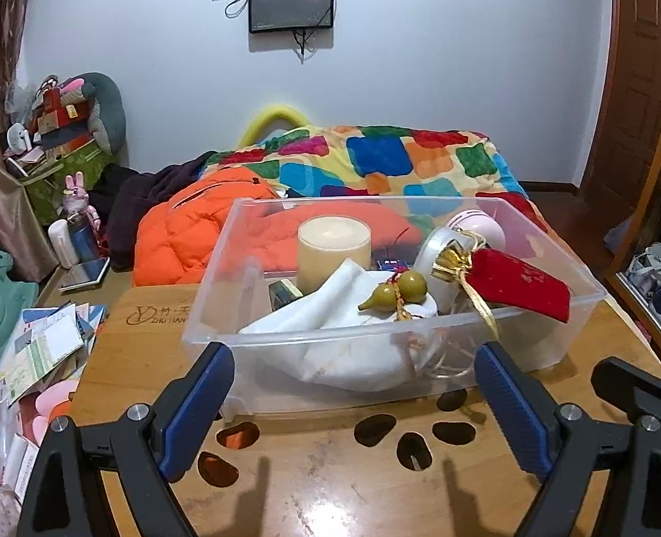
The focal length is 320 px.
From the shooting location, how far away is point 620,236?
1224 millimetres

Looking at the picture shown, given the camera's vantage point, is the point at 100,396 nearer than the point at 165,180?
Yes

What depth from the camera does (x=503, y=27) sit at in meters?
1.207

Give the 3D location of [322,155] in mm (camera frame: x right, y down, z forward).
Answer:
(-23, -294, 793)

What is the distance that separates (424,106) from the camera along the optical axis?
1.535 meters

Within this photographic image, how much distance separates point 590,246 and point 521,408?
1.974 m

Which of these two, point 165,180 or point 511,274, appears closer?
point 511,274

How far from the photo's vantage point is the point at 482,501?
12.6cm

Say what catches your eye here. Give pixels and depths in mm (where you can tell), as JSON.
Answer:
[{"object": "cream candle", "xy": [333, 250], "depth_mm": 208}, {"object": "wooden table", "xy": [355, 504], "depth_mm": 135}, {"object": "small gourd charm", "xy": [397, 289], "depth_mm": 175}, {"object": "red pouch", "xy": [522, 283], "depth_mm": 155}, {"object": "white cloth", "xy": [351, 309], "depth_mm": 187}, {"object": "clear plastic bin", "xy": [584, 296]}]

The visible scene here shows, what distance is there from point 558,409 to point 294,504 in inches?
5.47

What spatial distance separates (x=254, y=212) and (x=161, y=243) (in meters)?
0.180

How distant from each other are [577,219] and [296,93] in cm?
190.2

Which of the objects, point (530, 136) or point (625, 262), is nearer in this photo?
point (625, 262)

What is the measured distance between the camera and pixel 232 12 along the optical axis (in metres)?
1.116

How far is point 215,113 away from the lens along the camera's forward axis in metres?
1.444

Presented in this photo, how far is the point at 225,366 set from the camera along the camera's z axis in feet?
0.346

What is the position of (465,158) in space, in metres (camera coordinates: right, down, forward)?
(0.334, -0.274, 0.712)

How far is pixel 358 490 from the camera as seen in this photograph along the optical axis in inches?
5.58
